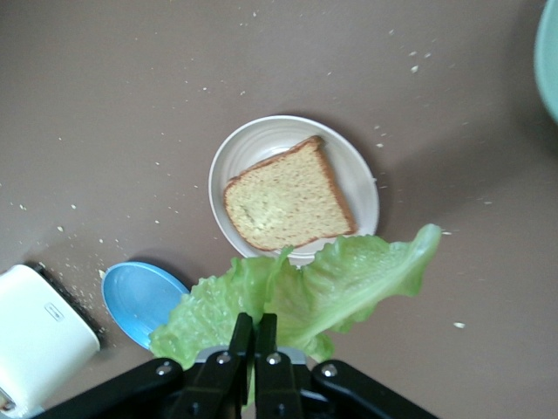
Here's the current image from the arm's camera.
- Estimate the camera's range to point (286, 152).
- 36.3 cm
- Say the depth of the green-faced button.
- not in view
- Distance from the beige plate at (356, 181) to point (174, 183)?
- 24.7 cm
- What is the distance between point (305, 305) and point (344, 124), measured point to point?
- 23.5 cm
